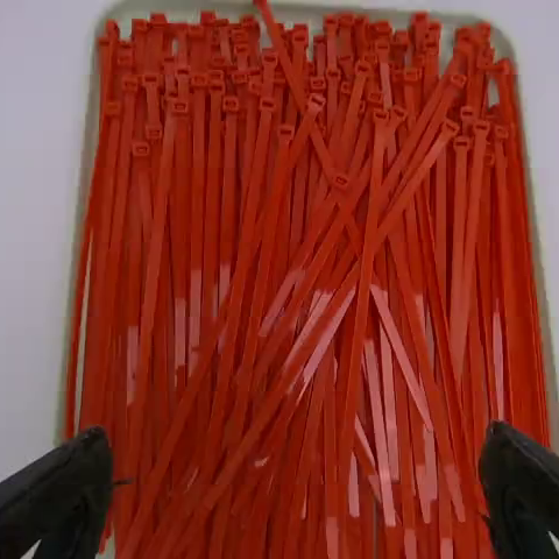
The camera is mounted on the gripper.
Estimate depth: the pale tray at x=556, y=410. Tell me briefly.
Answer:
It's 0.248 meters away.
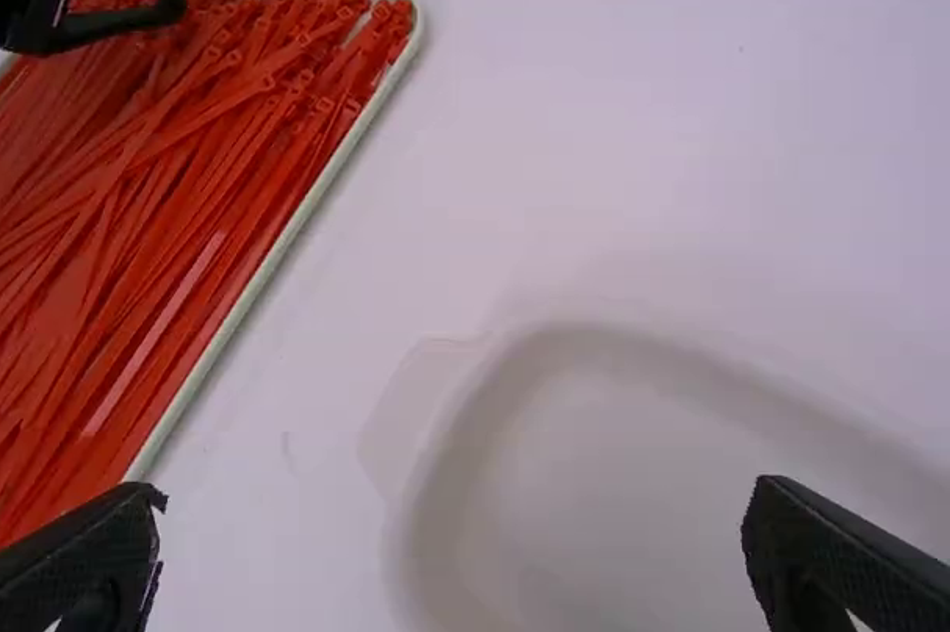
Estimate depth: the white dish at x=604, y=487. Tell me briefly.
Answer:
It's 0.240 meters away.
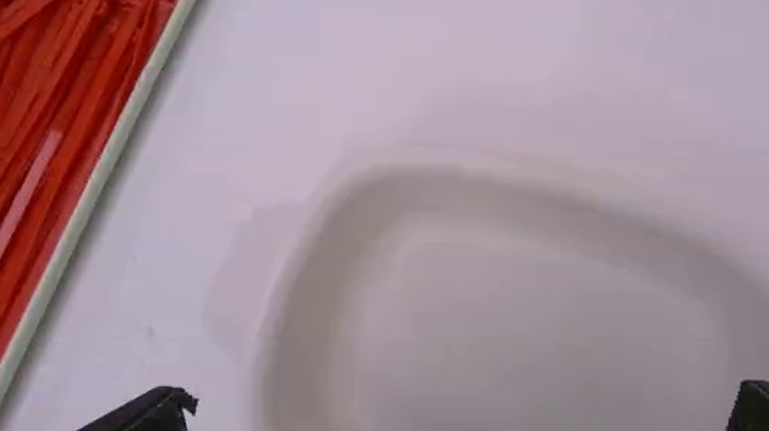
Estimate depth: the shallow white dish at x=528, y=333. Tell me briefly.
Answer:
It's 0.236 meters away.
